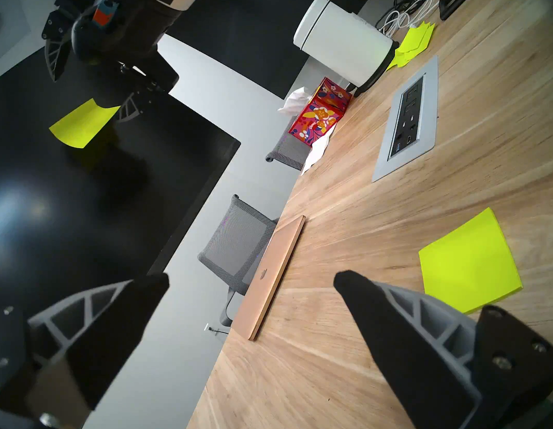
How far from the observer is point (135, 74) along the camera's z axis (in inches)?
9.26

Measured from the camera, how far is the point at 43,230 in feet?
0.74

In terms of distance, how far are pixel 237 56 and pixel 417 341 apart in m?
1.57

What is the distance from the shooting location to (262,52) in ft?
4.09

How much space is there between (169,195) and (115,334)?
0.27m

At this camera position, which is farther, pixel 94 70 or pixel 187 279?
pixel 187 279

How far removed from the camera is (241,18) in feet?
3.70

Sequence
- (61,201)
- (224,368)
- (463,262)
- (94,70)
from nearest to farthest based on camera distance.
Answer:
(463,262)
(61,201)
(94,70)
(224,368)

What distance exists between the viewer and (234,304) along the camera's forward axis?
154.0 centimetres

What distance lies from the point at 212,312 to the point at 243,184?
127.7 cm

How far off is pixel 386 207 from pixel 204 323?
2335mm

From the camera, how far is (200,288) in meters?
2.33

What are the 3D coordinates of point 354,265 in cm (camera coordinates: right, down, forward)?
(10.4, 6.7, 33.7)

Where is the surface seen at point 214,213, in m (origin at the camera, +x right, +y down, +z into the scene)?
(-0.597, -0.007, 2.448)

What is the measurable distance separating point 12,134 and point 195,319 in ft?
7.64

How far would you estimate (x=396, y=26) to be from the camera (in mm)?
769

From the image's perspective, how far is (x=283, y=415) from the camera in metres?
0.28

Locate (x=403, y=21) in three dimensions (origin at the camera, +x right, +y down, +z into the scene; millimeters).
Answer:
(428, -630, 733)

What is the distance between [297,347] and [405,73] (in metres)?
0.58

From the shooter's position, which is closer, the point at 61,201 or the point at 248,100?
the point at 61,201

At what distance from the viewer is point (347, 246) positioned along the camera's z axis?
0.38 meters

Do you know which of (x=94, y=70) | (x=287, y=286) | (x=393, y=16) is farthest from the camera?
(x=393, y=16)

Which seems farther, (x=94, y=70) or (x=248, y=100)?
(x=248, y=100)
